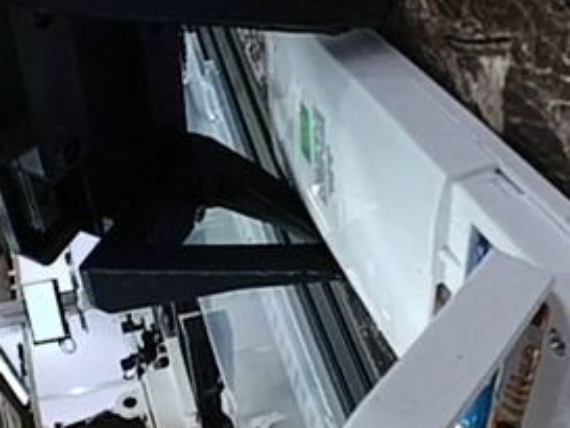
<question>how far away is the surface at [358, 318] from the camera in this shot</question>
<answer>23 cm.</answer>
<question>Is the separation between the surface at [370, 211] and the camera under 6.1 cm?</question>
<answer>No.</answer>
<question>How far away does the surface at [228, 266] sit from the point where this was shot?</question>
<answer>19 cm.</answer>
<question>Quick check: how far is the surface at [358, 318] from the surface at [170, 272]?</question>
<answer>7 cm.</answer>
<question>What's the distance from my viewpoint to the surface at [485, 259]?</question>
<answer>10 cm.</answer>
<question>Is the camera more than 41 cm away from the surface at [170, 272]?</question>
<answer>No.</answer>
